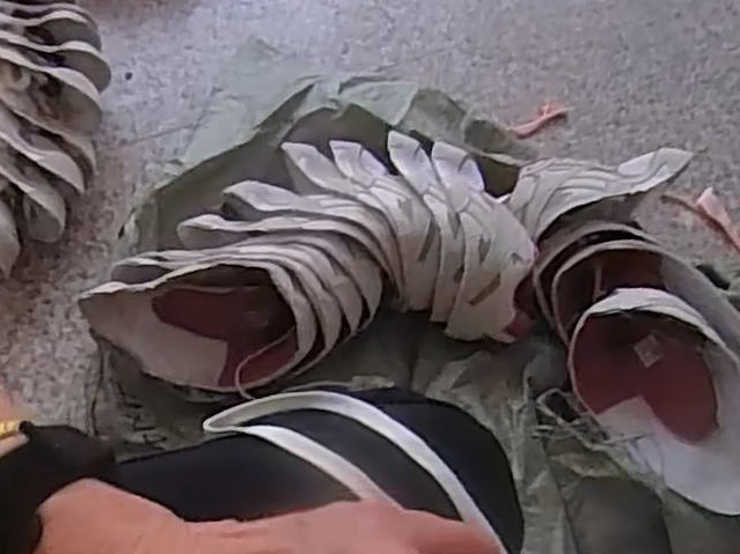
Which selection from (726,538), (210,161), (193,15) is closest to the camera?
(726,538)

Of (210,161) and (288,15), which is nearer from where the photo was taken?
(210,161)

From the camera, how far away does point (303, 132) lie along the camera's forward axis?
0.80 m

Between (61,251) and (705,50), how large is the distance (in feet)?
2.57

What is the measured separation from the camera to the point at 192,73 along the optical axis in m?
0.92

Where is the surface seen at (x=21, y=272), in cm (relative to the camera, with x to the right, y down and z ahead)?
(-34.0, -0.5, 78.6)

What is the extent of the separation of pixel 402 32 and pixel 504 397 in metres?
0.48

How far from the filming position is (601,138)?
927 millimetres

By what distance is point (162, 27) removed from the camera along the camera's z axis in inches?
37.19

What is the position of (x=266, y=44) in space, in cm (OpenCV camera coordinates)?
(-12.0, -27.1, 94.0)

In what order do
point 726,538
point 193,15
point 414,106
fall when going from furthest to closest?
point 193,15, point 414,106, point 726,538

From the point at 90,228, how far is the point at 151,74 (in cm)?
20.7

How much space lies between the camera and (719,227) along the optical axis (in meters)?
0.88

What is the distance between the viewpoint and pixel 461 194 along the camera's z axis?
73.5 centimetres

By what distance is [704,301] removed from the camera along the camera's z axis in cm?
72.7

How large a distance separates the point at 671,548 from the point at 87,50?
70.1 centimetres

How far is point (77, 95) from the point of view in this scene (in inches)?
30.64

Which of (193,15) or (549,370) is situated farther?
(193,15)

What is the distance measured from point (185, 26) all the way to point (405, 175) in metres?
0.38

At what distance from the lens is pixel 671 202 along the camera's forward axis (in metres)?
0.89

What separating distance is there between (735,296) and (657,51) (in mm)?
382

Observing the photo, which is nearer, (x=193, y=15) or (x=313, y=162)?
(x=313, y=162)

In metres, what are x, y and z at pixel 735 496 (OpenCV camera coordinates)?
(0.305, 0.184, 0.680)
